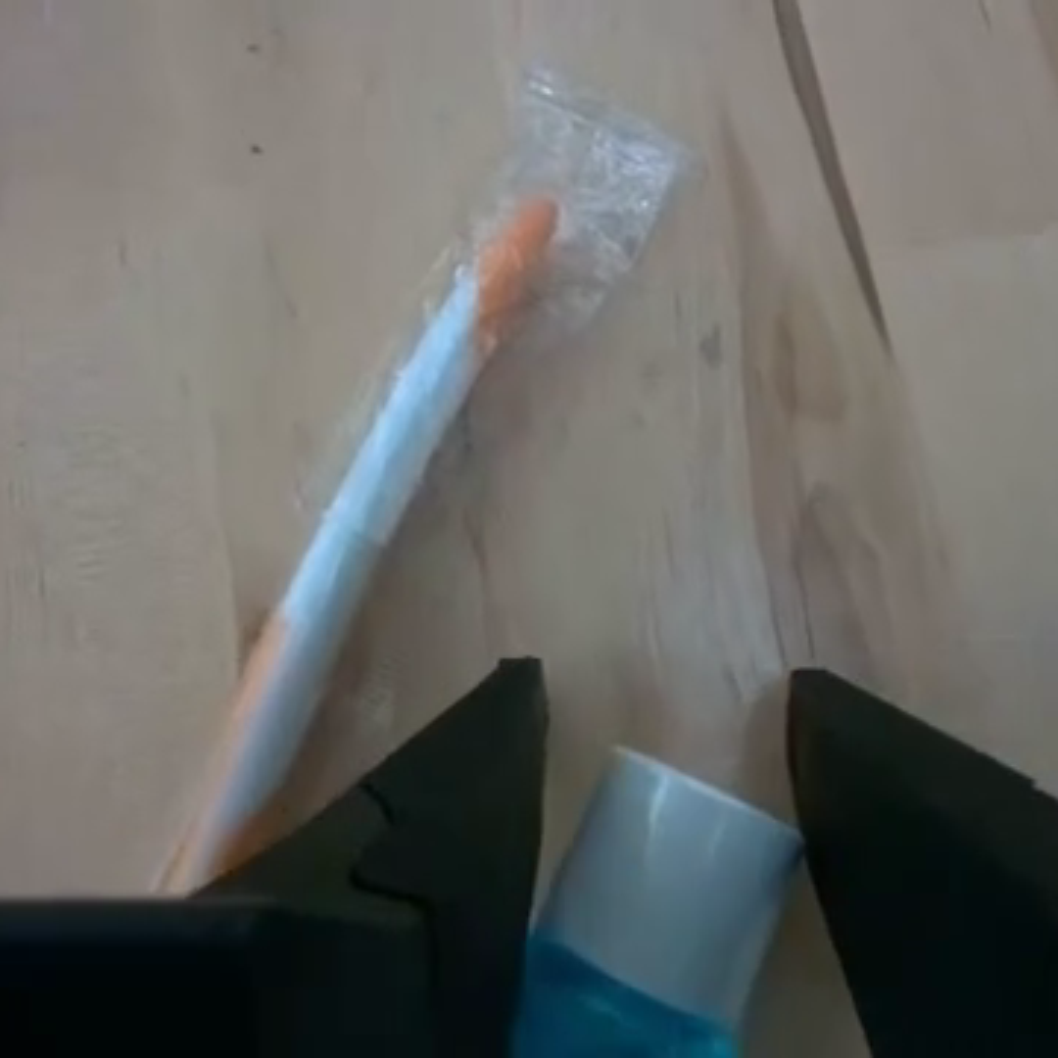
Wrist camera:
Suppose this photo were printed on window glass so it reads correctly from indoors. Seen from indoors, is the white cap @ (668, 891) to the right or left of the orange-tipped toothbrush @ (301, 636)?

right

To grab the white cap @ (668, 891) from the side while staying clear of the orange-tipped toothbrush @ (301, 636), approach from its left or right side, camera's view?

right

